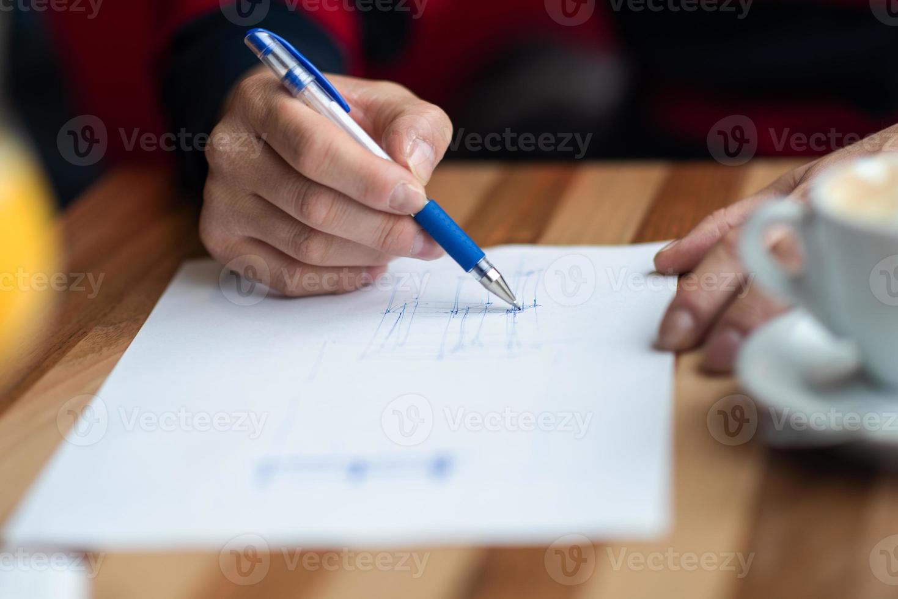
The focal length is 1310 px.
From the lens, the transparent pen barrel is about 0.476 metres away.
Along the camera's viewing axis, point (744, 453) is 0.382 metres out.
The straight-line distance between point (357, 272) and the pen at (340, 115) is 0.061 metres.
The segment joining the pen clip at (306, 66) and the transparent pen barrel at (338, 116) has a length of 0.022 metres.
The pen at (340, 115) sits 0.476 metres from the camera.
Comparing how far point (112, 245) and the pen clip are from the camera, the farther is point (112, 245).
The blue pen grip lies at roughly 0.470 metres from the camera.
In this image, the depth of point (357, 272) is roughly 0.498 metres.
